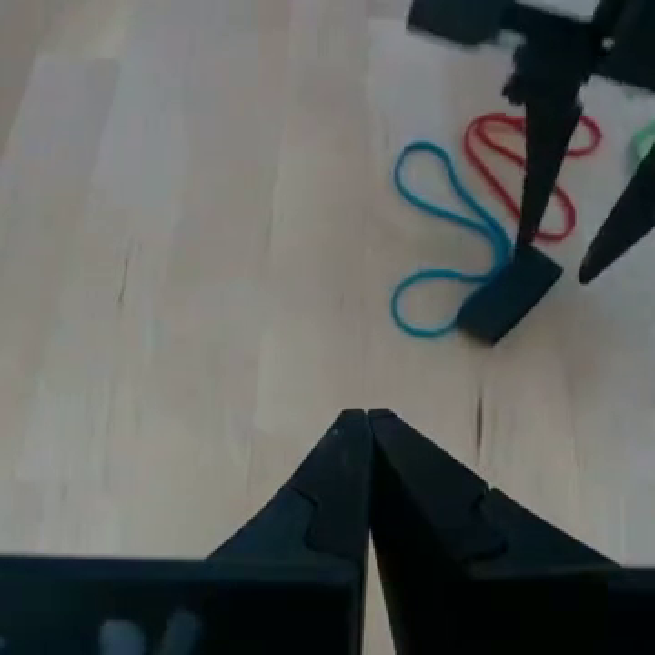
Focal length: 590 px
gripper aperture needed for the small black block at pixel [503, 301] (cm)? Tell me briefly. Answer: 2.2 cm wide.
